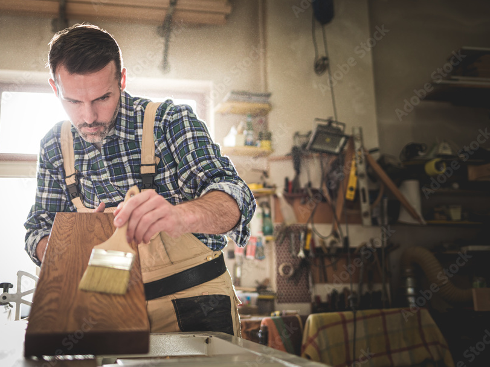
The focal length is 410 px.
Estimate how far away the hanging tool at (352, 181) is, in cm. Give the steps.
Edges: (355, 158), (348, 200)
Physical size across the view ≈ 38.1 cm
Size in pixels = √((355 − 348)² + (200 − 158)²) = 43 px
Distance from the camera = focal length × physical size ÷ size in pixels = 410 × 38.1 ÷ 43 = 363.3 cm
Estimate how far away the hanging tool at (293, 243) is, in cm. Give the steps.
Edges: (292, 230), (295, 256)
Physical size across the view ≈ 22.4 cm
Size in pixels = √((295 − 292)² + (256 − 230)²) = 26 px
Distance from the camera = focal length × physical size ÷ size in pixels = 410 × 22.4 ÷ 26 = 353.2 cm
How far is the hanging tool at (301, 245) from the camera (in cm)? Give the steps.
Edges: (304, 231), (300, 258)
Physical size across the view ≈ 23.3 cm
Size in pixels = √((304 − 300)² + (258 − 231)²) = 27 px
Distance from the camera = focal length × physical size ÷ size in pixels = 410 × 23.3 ÷ 27 = 353.8 cm
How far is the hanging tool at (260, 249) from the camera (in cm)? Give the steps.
Edges: (258, 236), (260, 260)
Physical size across the view ≈ 20.1 cm
Size in pixels = √((260 − 258)² + (260 − 236)²) = 24 px
Distance from the camera = focal length × physical size ÷ size in pixels = 410 × 20.1 ÷ 24 = 343.4 cm
